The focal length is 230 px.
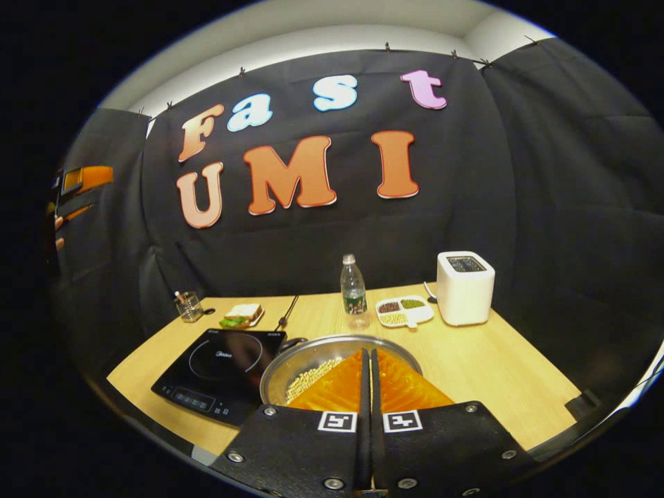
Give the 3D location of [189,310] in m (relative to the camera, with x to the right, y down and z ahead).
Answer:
(-0.511, 0.233, 0.638)

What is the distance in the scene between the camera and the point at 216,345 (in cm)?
43.0

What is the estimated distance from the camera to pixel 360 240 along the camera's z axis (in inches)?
31.89

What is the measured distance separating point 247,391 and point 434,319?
467 mm

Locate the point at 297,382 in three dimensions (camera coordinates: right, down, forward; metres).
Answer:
(-0.073, 0.267, 0.329)

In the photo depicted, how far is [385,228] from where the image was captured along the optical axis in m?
0.788

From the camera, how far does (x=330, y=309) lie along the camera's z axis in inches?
26.24

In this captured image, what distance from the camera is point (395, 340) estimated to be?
447 millimetres

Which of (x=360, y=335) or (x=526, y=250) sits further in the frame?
(x=526, y=250)

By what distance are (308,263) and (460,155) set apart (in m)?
0.761

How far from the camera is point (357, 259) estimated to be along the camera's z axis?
2.714 ft

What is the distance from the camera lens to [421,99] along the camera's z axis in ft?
2.150

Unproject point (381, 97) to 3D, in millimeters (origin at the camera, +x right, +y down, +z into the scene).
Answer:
(163, -682, 671)

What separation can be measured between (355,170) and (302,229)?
0.310 m

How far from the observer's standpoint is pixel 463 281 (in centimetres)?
40.3

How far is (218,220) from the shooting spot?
831mm

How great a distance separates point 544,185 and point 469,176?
0.310 metres

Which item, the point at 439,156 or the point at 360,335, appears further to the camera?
the point at 439,156

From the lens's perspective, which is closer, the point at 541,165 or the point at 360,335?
the point at 360,335

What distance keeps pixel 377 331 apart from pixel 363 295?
11.0cm

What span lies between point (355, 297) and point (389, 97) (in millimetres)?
842

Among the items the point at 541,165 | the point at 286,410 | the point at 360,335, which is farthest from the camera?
the point at 541,165

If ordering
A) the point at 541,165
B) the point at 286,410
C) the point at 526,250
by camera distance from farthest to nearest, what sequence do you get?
the point at 526,250
the point at 541,165
the point at 286,410
